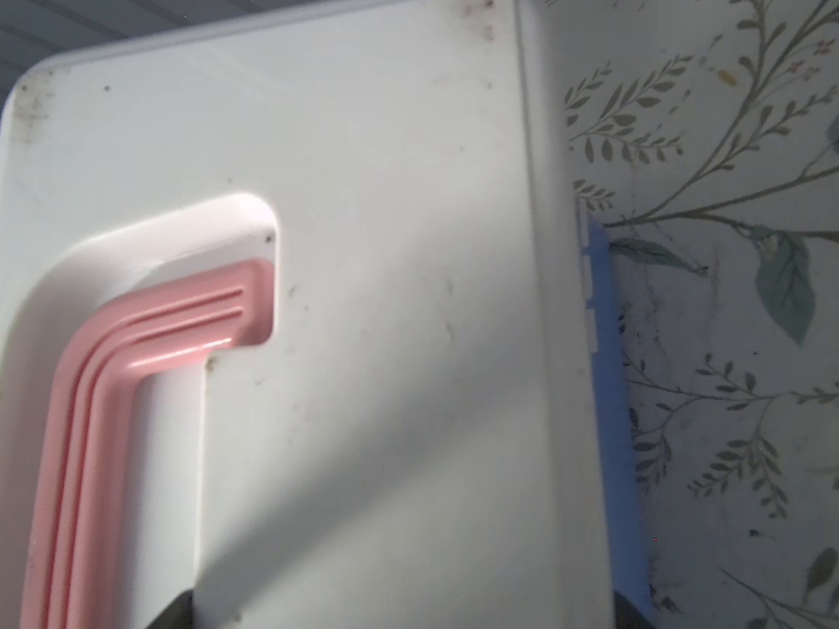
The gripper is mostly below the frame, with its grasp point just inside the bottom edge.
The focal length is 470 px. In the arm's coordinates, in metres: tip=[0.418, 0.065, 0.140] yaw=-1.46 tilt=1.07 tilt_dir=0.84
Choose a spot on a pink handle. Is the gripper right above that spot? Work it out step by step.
Pink handle: pixel (160, 328)
Going straight down, the gripper lands at: (398, 620)
Offset right in the picture ≈ -0.026 m
Offset up in the picture ≈ 0.055 m
Picture right, in the arm's axes = (cos(yaw), sin(yaw)) = (cos(-1.46), sin(-1.46)) = (0.111, -0.994)
Picture up, in the arm's axes = (-sin(yaw), cos(yaw)) = (0.994, 0.111)
Move = offset right × picture right + offset up × picture up = -0.026 × (0.111, -0.994) + 0.055 × (0.994, 0.111) = (0.052, 0.032) m
Goal = tip + move = (0.418, 0.065) + (0.052, 0.032) = (0.470, 0.097) m
Distance to move = √(0.052² + 0.032²) = 0.061 m
Lined up (within 0.02 m)? 0.061 ≥ 0.02, so no
